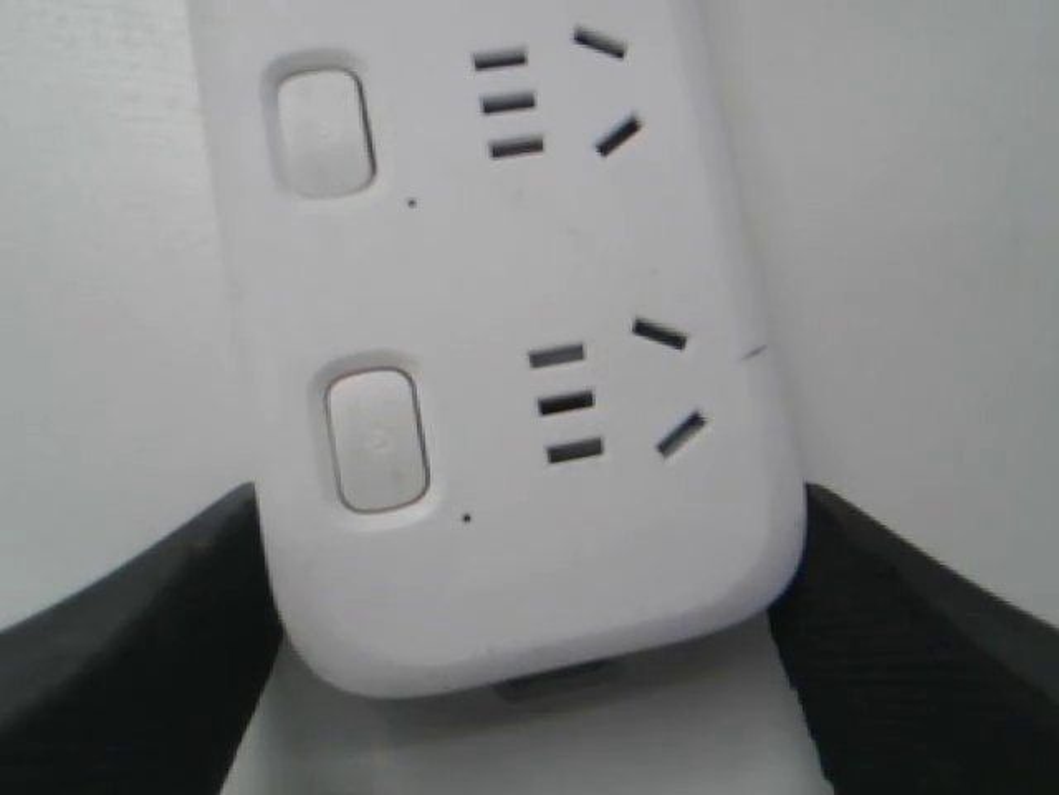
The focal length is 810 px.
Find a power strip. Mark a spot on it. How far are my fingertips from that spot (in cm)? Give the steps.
Where the fingertips would meet: at (537, 578), depth ≈ 12.0 cm
Power strip: at (527, 471), depth ≈ 10.1 cm
Forward = object depth - fingertip depth = 10.1 - 12.0 = -1.9 cm
Right of the fingertips ≈ -0.2 cm
Down from the fingertips ≈ -1.8 cm
Total distance = √(forward² + right² + down²) = √((-1.9)² + (-0.2)² + (-1.8)²) = 2.6 cm
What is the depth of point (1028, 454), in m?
0.14
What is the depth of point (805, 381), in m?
0.14
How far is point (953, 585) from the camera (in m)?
0.09
